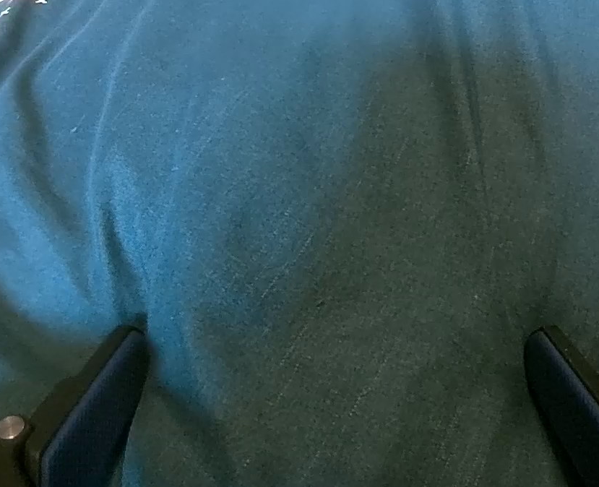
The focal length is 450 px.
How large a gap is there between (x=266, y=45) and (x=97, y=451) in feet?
0.440

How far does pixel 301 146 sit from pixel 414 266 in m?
0.046

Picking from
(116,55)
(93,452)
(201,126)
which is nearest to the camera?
(93,452)

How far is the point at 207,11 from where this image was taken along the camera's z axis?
16.0cm

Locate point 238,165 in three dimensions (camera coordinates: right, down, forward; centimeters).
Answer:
(-1.7, -2.1, 11.9)

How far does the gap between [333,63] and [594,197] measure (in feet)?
0.300

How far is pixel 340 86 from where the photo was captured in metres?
0.131

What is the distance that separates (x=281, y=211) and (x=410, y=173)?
3.5 cm

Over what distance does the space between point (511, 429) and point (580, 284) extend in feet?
0.128

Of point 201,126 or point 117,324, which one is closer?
point 117,324

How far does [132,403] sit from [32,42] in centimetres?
18.3

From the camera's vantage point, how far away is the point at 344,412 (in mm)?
86

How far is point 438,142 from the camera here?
4.58 inches

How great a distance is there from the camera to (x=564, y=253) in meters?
0.096

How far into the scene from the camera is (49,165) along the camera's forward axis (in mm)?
128

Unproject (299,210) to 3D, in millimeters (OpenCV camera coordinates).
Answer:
(0, -8, 111)

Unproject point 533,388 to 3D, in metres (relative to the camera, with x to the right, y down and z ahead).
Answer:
(0.050, 0.033, 0.083)

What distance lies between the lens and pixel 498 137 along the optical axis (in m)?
0.115

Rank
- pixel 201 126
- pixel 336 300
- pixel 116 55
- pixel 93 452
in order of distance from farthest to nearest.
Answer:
1. pixel 116 55
2. pixel 201 126
3. pixel 336 300
4. pixel 93 452

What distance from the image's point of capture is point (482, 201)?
0.347ft

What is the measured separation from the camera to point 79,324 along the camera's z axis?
102mm

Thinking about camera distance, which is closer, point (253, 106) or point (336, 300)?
point (336, 300)

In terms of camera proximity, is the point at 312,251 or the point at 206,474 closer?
the point at 206,474
